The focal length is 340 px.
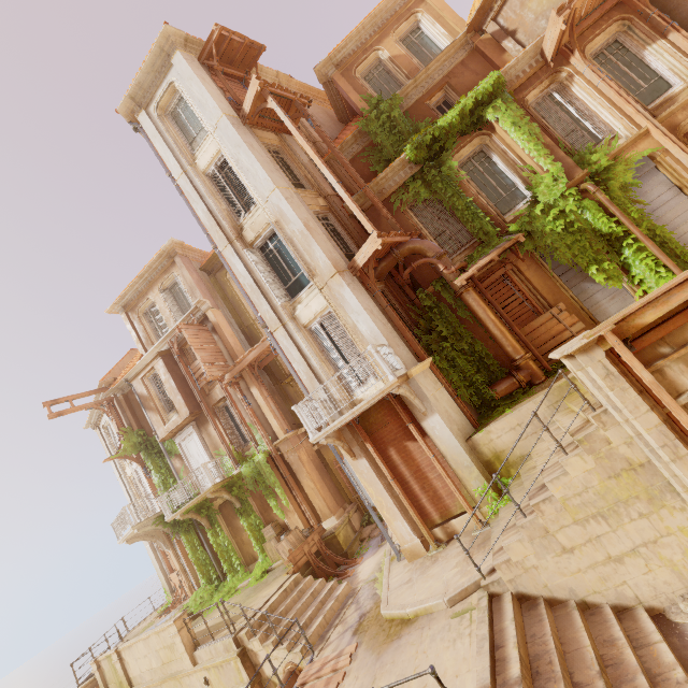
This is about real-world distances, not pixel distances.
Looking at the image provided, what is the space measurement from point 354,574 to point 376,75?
21.5 metres

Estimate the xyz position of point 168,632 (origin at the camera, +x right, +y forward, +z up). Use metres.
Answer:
(-6.12, 11.97, -10.04)

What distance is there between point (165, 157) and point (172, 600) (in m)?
23.7

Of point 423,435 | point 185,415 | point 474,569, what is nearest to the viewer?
point 474,569

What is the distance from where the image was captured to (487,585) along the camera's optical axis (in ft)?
23.3

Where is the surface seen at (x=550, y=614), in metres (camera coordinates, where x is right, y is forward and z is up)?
(3.88, 6.46, -5.07)

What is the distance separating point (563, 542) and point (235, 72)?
64.3ft

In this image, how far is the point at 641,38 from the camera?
11031 millimetres

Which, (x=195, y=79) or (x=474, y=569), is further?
(x=195, y=79)

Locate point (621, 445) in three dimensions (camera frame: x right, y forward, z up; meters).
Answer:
(5.09, 6.30, -1.86)

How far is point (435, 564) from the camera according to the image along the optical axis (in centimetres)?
905

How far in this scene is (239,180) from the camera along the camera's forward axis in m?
13.1

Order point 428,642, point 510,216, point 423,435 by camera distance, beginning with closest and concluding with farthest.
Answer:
point 428,642, point 423,435, point 510,216

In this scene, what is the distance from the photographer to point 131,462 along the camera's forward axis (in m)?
21.0

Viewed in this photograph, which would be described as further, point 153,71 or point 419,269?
point 153,71

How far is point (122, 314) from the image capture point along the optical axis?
2042 centimetres

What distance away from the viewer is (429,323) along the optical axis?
474 inches

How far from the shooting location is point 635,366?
5.91 m

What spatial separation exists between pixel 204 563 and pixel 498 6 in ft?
93.1

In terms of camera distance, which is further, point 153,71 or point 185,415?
point 185,415

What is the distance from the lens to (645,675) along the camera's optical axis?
503 centimetres

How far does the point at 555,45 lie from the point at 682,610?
48.7ft

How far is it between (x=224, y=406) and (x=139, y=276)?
8.88 m
